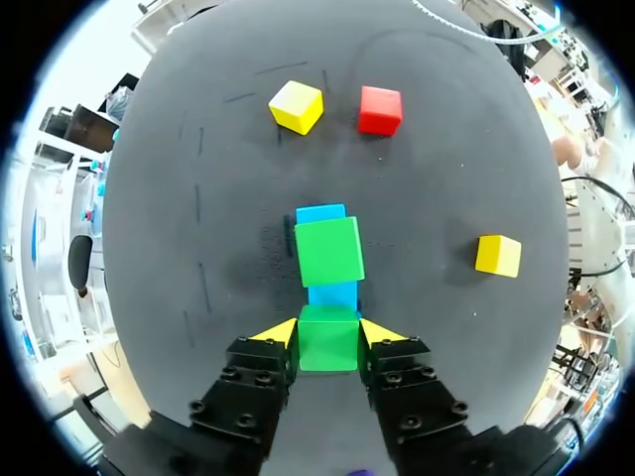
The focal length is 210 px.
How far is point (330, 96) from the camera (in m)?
0.158
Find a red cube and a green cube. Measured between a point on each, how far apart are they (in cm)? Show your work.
Red cube: at (380, 108), depth ~ 12.6 cm
Green cube: at (329, 245), depth ~ 9.7 cm
Gap in the image plane ~ 10.6 cm
Depth gap = 12.6 - 9.7 = 2.9 cm
Straight-line distance = sqrt(gap in the image plane**2 + depth gap**2) = sqrt(10.6**2 + 2.9**2) = 11.0 cm
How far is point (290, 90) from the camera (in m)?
0.128
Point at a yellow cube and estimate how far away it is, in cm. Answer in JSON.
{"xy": [499, 252], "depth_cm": 12.1}
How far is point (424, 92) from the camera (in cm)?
15.5
